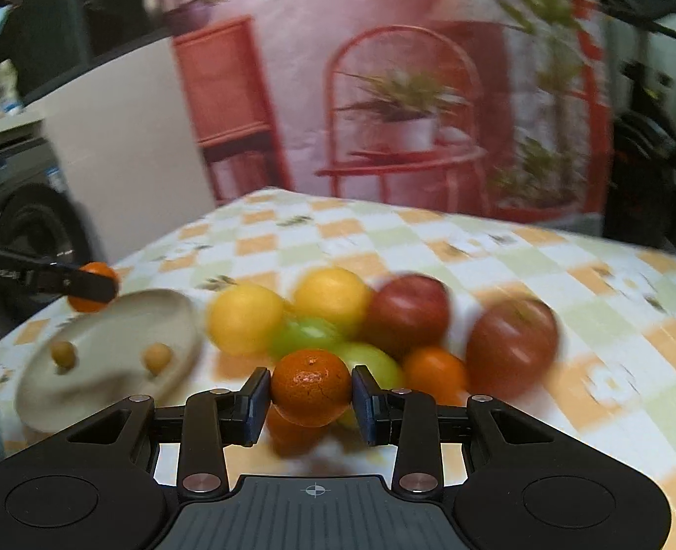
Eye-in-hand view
- Please report the distance between the lens and the spot at (46,285).
A. 6 centimeters B. 10 centimeters C. 17 centimeters D. 4 centimeters
- C.
- Please report the distance between the lens and the spot at (299,181).
A. 154 centimeters B. 256 centimeters C. 92 centimeters
- C.
- Please report the distance between the lens and the spot at (373,154).
A. 91 centimeters B. 51 centimeters C. 161 centimeters D. 29 centimeters
- A.
- Please report the distance between the lens and the spot at (257,343).
A. 10 centimeters B. 16 centimeters C. 42 centimeters D. 26 centimeters
- D.
- Please report the distance between the lens and the spot at (287,194).
A. 66 centimeters B. 95 centimeters C. 46 centimeters
- A.
- Please report the distance between the lens and the spot at (69,114).
A. 156 centimeters B. 98 centimeters C. 61 centimeters
- B.
- What's the distance to the spot at (20,181) from the camera position?
A. 82 centimeters B. 40 centimeters
- A.
